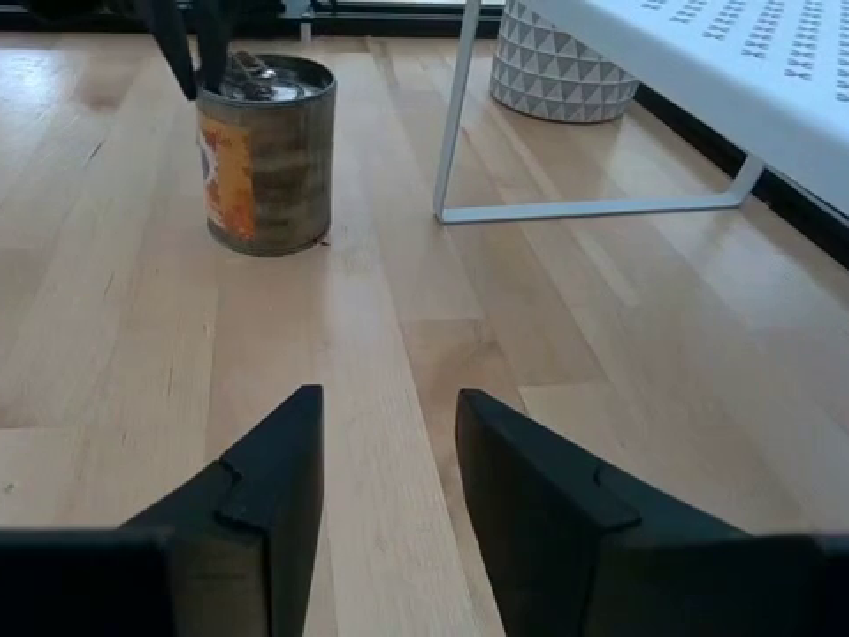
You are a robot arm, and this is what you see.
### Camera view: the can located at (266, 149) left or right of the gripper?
left

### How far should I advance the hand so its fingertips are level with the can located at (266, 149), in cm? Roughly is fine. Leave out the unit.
22

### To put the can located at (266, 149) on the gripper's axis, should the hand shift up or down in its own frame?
up

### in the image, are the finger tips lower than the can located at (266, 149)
yes

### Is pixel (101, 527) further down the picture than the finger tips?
yes

